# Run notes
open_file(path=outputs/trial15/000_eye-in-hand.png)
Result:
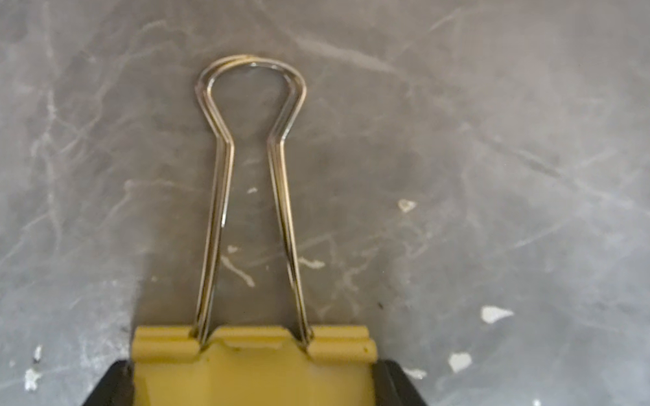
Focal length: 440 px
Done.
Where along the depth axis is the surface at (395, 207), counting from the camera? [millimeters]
99
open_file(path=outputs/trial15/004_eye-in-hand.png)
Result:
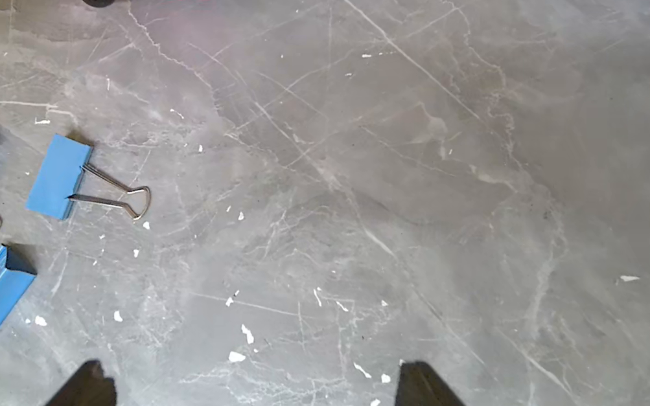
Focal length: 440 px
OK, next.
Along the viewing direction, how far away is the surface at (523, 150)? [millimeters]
292
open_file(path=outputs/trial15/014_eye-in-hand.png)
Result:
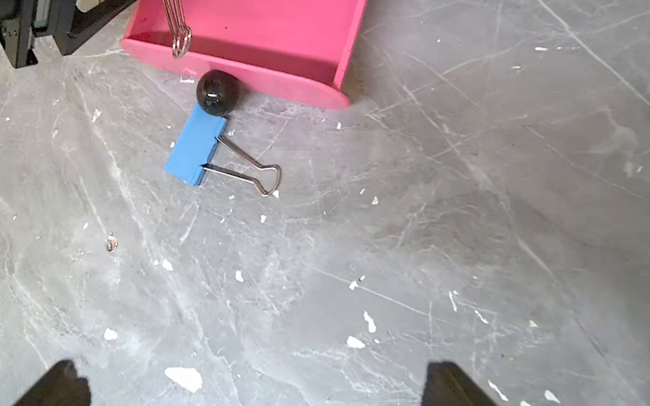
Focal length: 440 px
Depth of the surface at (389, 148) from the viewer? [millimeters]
291
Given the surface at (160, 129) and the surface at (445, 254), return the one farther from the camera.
surface at (160, 129)
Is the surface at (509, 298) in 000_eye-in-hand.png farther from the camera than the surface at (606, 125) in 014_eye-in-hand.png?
nope
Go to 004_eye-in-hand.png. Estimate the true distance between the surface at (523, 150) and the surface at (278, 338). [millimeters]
183
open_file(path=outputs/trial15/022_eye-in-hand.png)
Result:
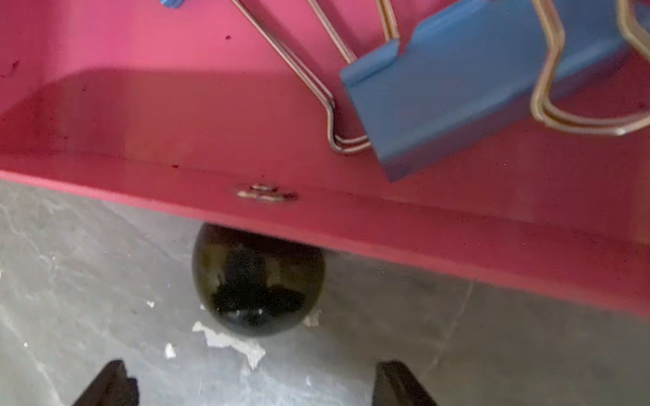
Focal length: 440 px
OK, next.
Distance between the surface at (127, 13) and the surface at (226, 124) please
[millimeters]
48
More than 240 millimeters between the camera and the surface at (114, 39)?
nope
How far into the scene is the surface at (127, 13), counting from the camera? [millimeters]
124
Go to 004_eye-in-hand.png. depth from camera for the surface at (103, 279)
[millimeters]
278
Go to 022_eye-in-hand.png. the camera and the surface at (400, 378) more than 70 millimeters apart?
yep
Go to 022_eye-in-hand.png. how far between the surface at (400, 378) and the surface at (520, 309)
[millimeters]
39
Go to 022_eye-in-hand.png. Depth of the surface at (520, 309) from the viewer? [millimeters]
119
